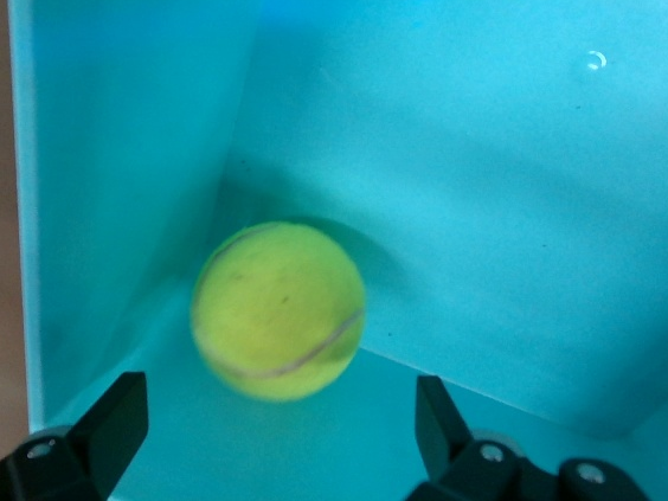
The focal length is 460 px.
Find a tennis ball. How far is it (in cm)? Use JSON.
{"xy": [280, 293], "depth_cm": 16.4}
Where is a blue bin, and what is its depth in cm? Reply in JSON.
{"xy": [463, 103], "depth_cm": 16.4}
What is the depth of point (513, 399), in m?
0.225
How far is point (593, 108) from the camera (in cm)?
15.5
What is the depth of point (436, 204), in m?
0.185
